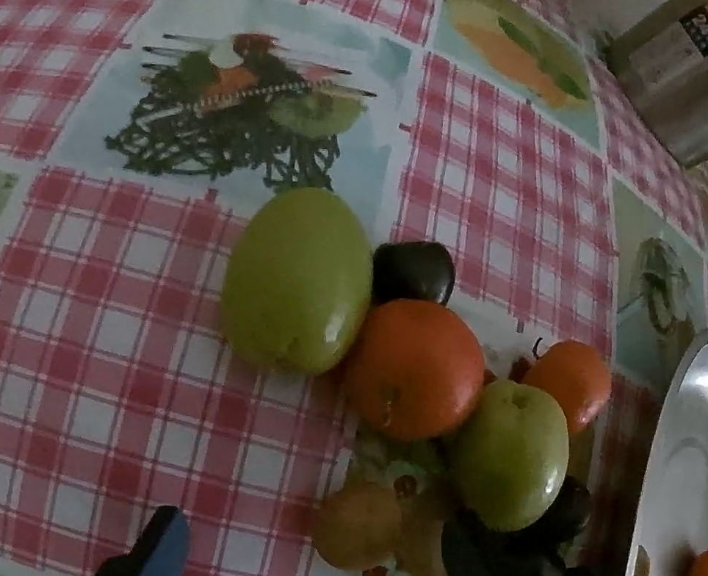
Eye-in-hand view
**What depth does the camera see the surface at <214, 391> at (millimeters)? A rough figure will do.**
About 123 mm

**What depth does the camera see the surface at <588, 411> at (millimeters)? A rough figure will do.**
About 137 mm

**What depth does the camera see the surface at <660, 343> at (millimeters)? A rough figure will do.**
About 211 mm

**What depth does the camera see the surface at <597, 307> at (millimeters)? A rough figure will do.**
About 194 mm

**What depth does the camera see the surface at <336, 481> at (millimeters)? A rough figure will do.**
About 128 mm

